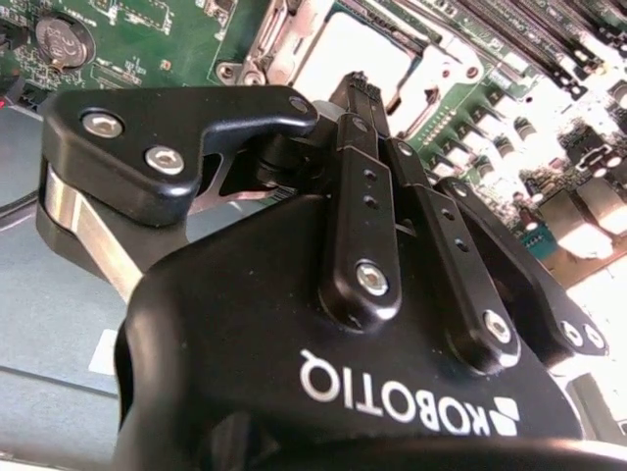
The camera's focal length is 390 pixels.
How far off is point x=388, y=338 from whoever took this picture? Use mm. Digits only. 63
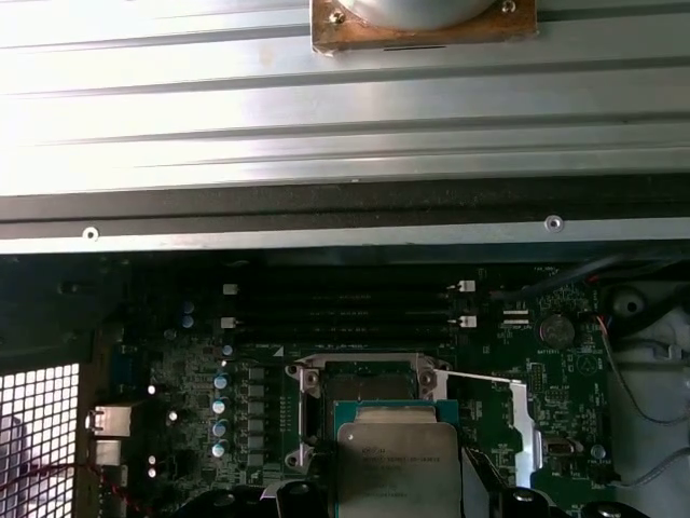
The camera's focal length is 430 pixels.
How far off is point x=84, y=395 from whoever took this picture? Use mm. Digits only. 246
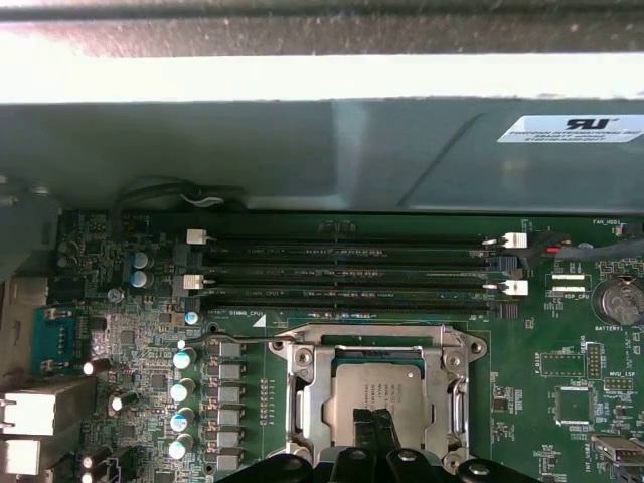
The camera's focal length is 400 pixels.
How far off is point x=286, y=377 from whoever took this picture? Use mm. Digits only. 190
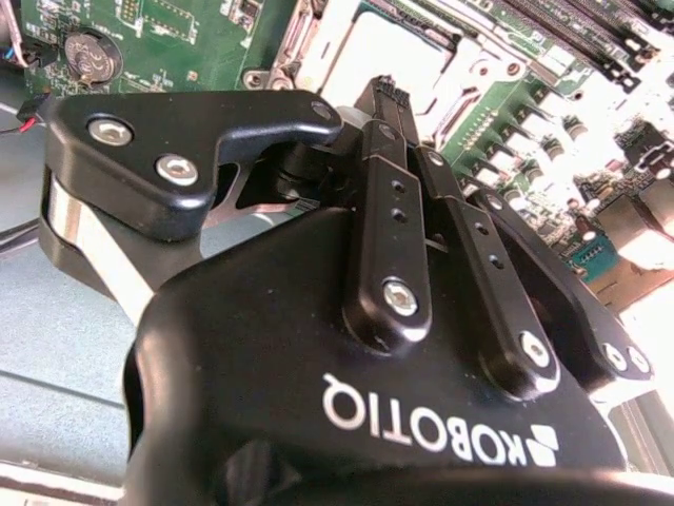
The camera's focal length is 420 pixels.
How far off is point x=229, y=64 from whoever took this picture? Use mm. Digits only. 179
